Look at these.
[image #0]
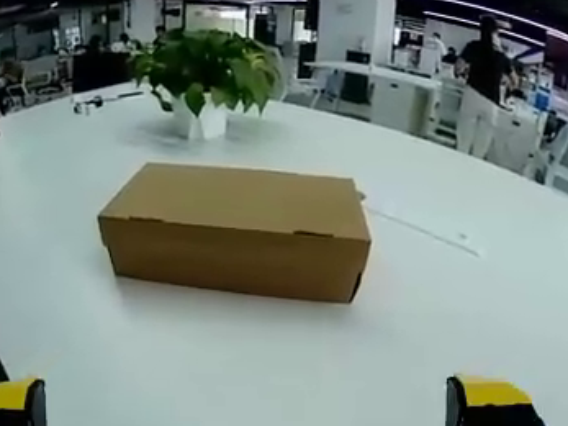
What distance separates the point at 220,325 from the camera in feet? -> 1.1 ft
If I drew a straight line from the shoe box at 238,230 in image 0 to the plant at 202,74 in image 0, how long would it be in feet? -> 1.8 ft
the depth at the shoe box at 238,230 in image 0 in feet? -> 1.1 ft
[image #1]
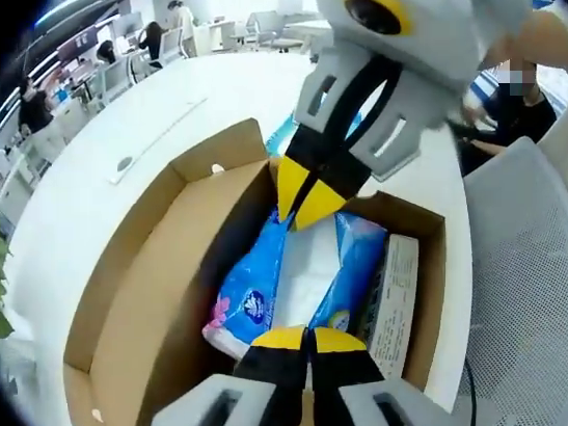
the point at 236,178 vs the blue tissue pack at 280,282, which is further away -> the point at 236,178
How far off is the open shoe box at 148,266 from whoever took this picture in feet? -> 0.6 ft
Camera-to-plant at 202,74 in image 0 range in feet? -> 2.4 ft
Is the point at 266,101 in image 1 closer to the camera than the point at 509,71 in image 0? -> yes
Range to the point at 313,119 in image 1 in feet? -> 0.4 ft
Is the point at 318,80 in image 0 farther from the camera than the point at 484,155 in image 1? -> yes
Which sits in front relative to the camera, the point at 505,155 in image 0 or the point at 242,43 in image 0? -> the point at 242,43 in image 0
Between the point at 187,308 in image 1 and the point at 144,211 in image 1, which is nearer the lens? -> the point at 187,308 in image 1
